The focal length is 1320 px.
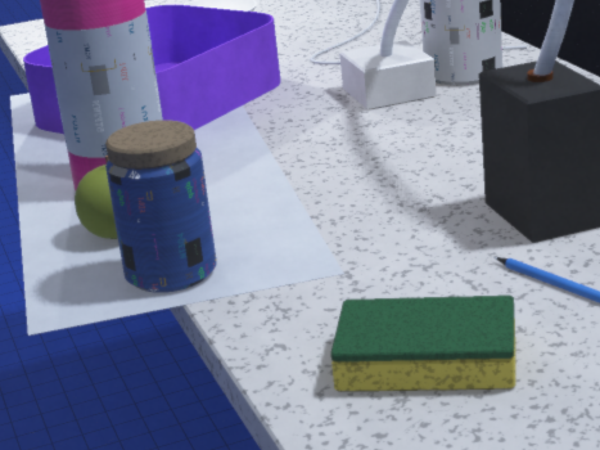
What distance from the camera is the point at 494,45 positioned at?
135.2cm

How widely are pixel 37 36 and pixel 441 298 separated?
0.979 metres

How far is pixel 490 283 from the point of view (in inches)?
37.47

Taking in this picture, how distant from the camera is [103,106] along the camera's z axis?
3.727ft

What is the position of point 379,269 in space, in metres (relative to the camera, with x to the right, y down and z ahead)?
(0.060, 0.033, 0.991)

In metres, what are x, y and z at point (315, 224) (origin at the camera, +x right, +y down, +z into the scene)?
(0.013, -0.001, 1.079)

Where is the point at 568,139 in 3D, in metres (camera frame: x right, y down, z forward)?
(0.201, -0.064, 0.978)

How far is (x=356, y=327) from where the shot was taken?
85.4 cm

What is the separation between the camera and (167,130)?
977 millimetres

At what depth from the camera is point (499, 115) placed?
101.1 cm

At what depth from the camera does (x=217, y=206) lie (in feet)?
3.718

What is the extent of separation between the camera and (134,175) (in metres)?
0.951

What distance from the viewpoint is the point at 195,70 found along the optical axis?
4.275 ft
